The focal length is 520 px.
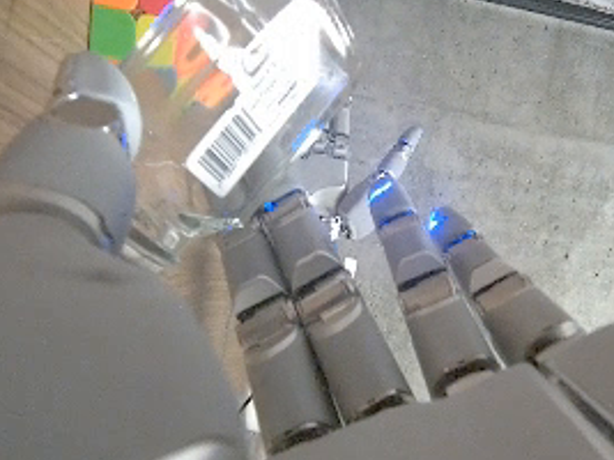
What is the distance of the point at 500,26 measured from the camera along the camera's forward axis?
1.02 metres

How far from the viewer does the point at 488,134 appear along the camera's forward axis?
3.269 feet

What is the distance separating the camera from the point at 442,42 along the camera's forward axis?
102.3 cm

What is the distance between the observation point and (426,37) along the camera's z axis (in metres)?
1.03

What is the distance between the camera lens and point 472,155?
39.10 inches

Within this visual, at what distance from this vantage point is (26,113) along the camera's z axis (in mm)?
262

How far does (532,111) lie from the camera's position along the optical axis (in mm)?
998

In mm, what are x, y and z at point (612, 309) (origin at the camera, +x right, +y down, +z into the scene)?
(606, 143, 940)

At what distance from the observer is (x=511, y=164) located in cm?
98.7

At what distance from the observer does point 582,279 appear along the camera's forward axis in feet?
3.12

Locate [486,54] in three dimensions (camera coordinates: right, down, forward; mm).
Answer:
(360, -318, 1016)

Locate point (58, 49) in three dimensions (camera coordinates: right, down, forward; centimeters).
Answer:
(-12.0, -8.0, 28.1)
